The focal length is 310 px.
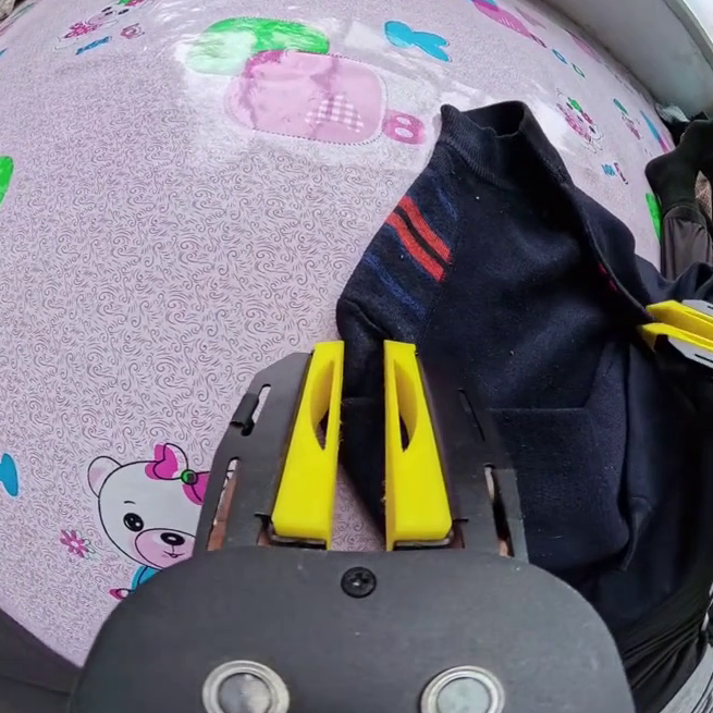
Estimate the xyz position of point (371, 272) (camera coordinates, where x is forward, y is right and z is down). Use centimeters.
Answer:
(18.6, 0.9, -5.2)

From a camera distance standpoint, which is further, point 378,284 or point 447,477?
point 378,284

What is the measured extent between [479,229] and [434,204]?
4.2 cm

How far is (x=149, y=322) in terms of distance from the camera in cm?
16.3

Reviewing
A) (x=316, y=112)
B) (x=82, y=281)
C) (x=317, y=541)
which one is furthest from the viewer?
(x=316, y=112)

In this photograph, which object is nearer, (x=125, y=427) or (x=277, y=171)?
(x=125, y=427)

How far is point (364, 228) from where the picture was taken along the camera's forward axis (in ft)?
0.67

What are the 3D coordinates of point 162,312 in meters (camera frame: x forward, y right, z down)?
(0.166, -0.120, -0.027)

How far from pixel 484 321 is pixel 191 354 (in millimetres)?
200

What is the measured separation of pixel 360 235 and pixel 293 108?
13.2 cm

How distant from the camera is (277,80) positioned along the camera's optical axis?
198 mm

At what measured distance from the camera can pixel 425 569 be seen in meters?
0.05

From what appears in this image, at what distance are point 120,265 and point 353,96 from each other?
238 mm

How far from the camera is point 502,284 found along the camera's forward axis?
21.8cm

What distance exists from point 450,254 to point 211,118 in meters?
0.22

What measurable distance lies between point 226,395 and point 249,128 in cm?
20.0

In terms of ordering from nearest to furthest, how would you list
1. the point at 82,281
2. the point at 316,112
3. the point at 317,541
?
1. the point at 317,541
2. the point at 82,281
3. the point at 316,112

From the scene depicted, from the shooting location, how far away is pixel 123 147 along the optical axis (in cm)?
16.1

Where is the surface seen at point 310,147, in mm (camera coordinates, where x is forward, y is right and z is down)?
(201, -35, -160)

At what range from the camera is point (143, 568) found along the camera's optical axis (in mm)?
145

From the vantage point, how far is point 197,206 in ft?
0.58

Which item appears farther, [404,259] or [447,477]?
[404,259]

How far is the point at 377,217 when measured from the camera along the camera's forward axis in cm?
20.8
